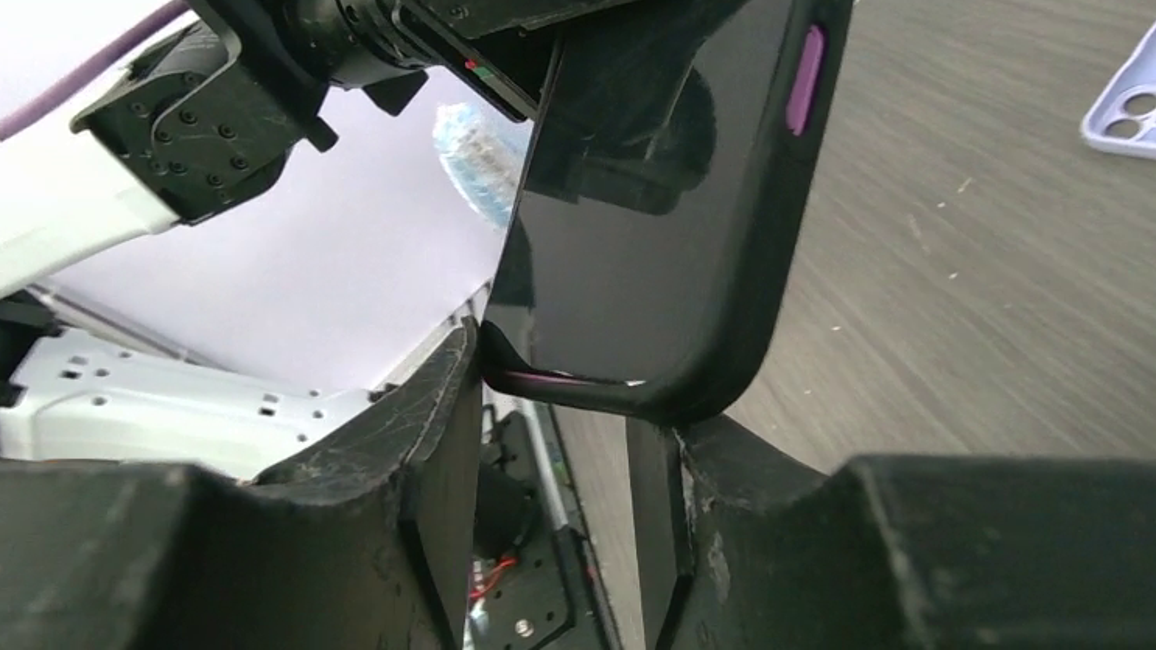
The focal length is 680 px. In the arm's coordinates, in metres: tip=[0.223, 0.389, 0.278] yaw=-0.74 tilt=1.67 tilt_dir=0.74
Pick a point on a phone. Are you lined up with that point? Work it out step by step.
Phone: pixel (629, 316)
Where the gripper would land if lowered straight down: (557, 355)
Error right in the picture ≈ 0.032 m
Error up in the picture ≈ -0.022 m, after correcting for the viewing angle (in raw pixels, the point is above the landing spot)
Picture right, in the arm's axes = (cos(yaw), sin(yaw)) = (cos(-0.74), sin(-0.74)) = (0.738, -0.674)
Picture up, in the arm's axes = (-sin(yaw), cos(yaw)) = (0.674, 0.738)
Move = error right · picture right + error up · picture up = 0.032 · (0.738, -0.674) + (-0.022) · (0.674, 0.738) = (0.009, -0.038) m
New position = tip + move = (0.223, 0.389) + (0.009, -0.038) = (0.232, 0.351) m
Distance to move = √(0.009² + (-0.038)²) = 0.039 m
Lined up (within 0.02 m)? 0.039 ≥ 0.02, so no
